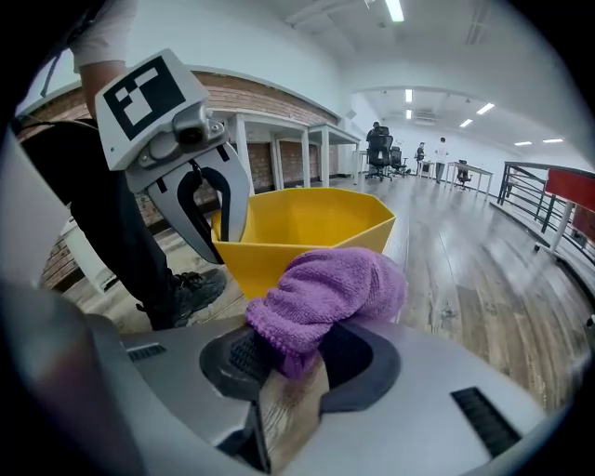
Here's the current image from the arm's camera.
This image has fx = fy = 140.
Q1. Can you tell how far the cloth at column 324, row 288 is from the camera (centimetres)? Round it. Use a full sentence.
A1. Along the camera's viewing axis, the cloth at column 324, row 288 is 8 cm out.

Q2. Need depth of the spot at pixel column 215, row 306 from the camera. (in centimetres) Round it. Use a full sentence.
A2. The camera is separated from the spot at pixel column 215, row 306 by 36 cm.

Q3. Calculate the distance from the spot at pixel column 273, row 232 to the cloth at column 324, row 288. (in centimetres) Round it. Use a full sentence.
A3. The distance of the spot at pixel column 273, row 232 from the cloth at column 324, row 288 is about 22 cm.

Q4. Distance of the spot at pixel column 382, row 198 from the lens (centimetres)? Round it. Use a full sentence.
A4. The image puts the spot at pixel column 382, row 198 at a depth of 135 cm.

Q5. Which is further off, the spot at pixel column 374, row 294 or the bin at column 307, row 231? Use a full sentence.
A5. From the camera's viewpoint, the farther of the spot at pixel column 374, row 294 and the bin at column 307, row 231 is the bin at column 307, row 231.

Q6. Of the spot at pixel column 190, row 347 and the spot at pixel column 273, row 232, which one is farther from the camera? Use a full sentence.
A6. Of the two, the spot at pixel column 273, row 232 and the spot at pixel column 190, row 347, the farther is the spot at pixel column 273, row 232.

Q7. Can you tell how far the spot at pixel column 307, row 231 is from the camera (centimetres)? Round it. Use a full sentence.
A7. The estimated depth of the spot at pixel column 307, row 231 from the camera is 30 cm.

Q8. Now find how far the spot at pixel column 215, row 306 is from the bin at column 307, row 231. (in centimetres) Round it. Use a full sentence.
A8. In the real scene, the bin at column 307, row 231 and the spot at pixel column 215, row 306 are separated by 35 cm, point to point.

